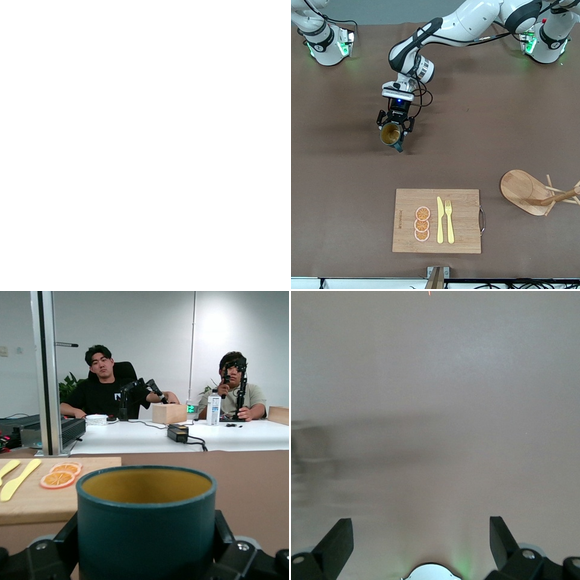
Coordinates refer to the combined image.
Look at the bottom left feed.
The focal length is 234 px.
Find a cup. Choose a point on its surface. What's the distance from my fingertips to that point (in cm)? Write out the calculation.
Where the fingertips would meet: pixel (149, 526), depth ≈ 16.4 cm
Cup: pixel (147, 526), depth ≈ 9.4 cm
Ahead = object depth - fingertip depth = 9.4 - 16.4 = -7.0 cm
Right of the fingertips ≈ 0.4 cm
Down from the fingertips ≈ -2.6 cm
Straight-line distance = √(ahead² + right² + down²) = √((-7.0)² + 0.4² + (-2.6)²) = 7.5 cm
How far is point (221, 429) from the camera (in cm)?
108.8
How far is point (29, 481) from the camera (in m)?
0.402
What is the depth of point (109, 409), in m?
1.822
